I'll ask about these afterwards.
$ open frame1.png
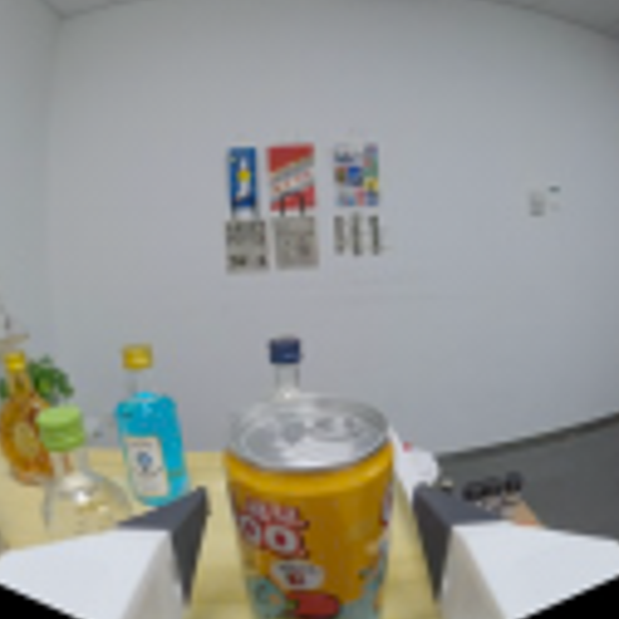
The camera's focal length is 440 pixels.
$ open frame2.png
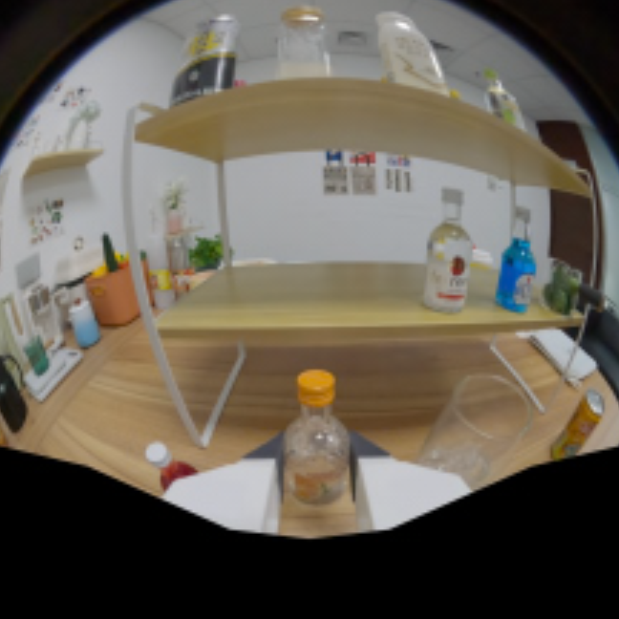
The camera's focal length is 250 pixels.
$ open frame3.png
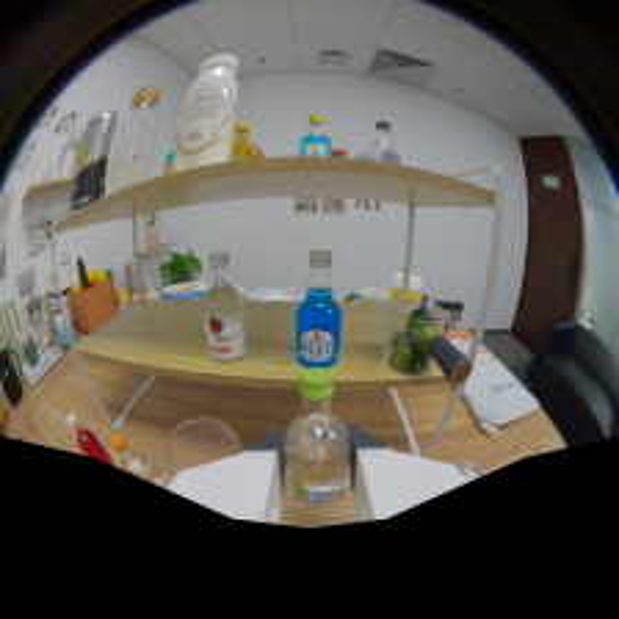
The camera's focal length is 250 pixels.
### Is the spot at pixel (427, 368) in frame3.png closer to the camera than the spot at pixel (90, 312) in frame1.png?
Yes.

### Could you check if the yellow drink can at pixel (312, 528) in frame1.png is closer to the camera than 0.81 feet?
Yes.

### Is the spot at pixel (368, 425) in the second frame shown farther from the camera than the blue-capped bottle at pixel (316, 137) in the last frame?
Yes.

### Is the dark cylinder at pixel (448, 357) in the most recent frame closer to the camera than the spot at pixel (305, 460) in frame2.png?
No.

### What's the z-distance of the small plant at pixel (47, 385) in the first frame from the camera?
4.1 feet.

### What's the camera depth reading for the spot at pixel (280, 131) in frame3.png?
5.2 feet.

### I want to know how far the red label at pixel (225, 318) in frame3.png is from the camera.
0.6 feet.

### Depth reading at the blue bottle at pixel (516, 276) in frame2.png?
0.5 feet.

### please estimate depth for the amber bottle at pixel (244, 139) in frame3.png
0.8 feet.

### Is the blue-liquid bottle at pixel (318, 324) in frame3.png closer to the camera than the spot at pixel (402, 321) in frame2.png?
No.

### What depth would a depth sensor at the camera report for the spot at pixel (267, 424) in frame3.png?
1.1 feet.

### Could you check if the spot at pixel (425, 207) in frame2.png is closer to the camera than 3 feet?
No.

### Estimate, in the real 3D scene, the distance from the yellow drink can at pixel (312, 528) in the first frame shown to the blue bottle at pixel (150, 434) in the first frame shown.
0.5 feet.

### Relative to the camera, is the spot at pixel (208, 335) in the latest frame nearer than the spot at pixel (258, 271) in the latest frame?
Yes.

